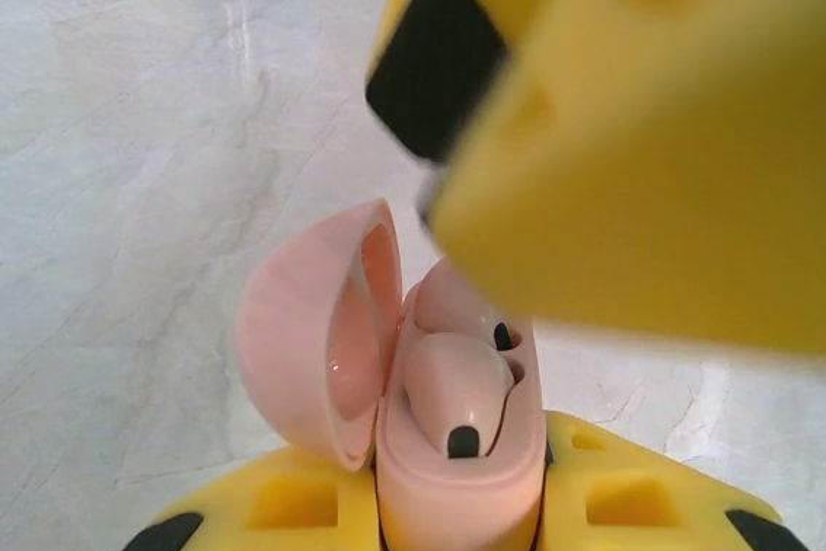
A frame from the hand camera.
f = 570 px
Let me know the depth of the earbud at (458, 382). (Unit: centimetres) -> 6.5
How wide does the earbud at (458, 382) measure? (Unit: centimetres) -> 1.3
